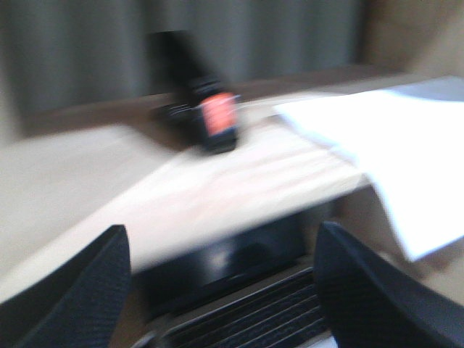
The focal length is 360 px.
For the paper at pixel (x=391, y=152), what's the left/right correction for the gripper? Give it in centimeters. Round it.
right 15 cm

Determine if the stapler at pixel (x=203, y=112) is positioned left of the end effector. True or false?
true

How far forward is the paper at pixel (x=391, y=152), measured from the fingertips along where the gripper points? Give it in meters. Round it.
0.19 m

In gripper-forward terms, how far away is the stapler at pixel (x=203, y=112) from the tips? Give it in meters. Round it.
0.20 m

